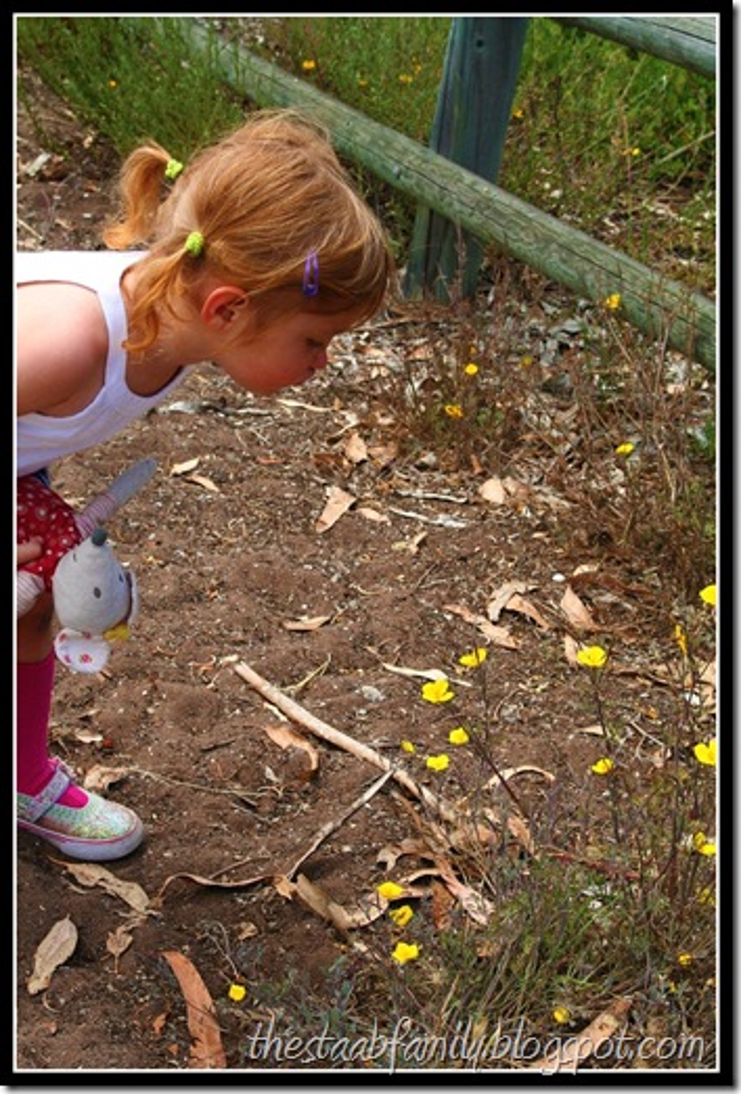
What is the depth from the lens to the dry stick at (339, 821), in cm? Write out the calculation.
Opposite edges: (284, 876), (390, 771)
Real size across the view ≈ 27.9 cm
Size in the image = √((390 − 284)² + (876 − 771)²) = 149 px
Focal length ≈ 1570 px
Distance = focal length × real size ÷ size in the image = 1570 × 27.9 ÷ 149 = 294.0 cm
